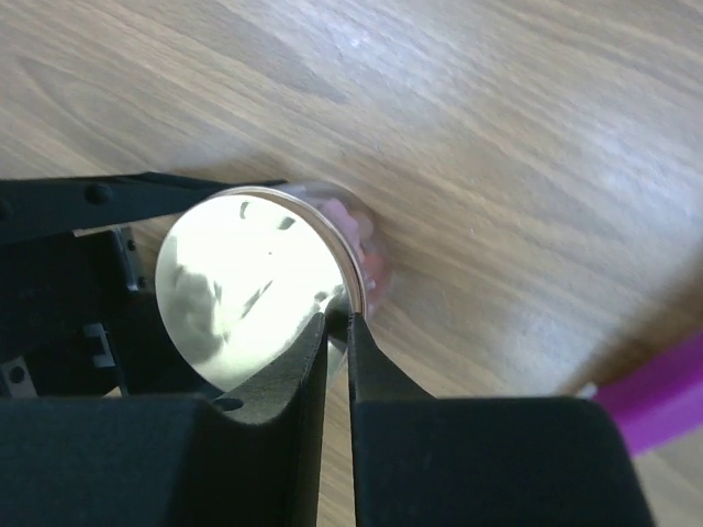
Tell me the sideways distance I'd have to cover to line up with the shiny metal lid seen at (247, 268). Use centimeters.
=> Around 3.2 cm to the left.
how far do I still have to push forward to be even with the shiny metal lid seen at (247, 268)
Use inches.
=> Approximately 0.7 in.
